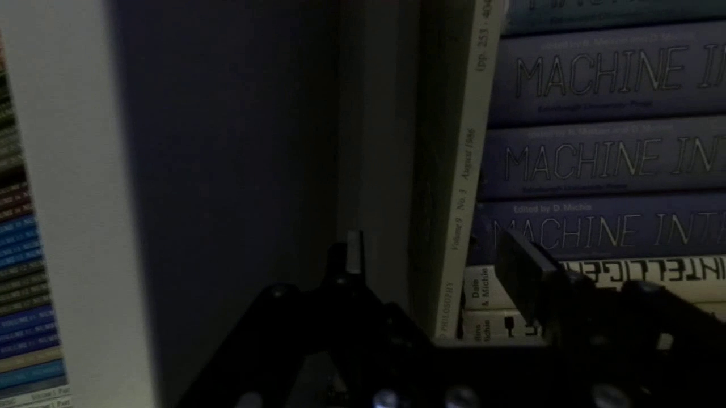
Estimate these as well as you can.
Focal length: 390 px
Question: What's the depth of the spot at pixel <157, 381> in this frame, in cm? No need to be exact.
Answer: 10 cm.

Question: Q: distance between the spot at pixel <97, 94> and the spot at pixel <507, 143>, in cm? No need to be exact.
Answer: 18 cm.

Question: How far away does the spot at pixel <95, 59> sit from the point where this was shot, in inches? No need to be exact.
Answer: 3 in.

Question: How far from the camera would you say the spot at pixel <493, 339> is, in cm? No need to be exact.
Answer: 23 cm.

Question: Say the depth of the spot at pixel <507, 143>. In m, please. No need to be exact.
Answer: 0.21 m.

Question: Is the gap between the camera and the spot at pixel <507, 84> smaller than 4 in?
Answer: No.

